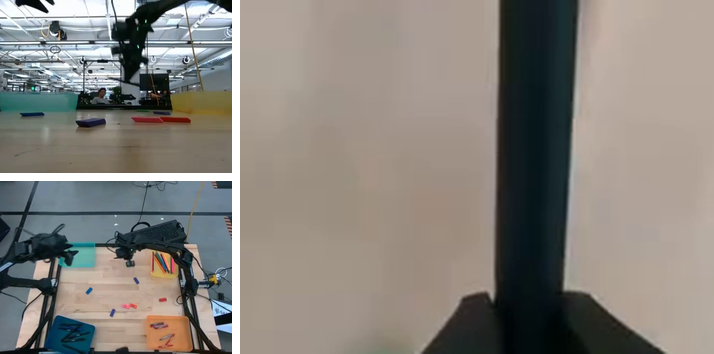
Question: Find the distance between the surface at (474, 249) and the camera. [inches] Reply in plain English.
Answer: The surface at (474, 249) appears at a camera distance of 8.6 inches.

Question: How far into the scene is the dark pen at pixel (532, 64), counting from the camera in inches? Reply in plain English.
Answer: The range from the camera to the dark pen at pixel (532, 64) is 3.5 inches.

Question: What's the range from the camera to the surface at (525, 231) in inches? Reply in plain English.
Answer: In this image, the depth of the surface at (525, 231) is roughly 3.7 inches.

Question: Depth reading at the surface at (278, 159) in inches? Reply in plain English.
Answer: The camera sees the surface at (278, 159) at a depth of 7.9 inches.

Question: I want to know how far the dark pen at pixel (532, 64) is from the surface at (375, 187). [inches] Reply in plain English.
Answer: distance from the dark pen at pixel (532, 64) to the surface at (375, 187) is roughly 5.0 inches

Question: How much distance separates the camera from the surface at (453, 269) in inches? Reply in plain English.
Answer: From where the picture was taken, the surface at (453, 269) is about 8.5 inches away.

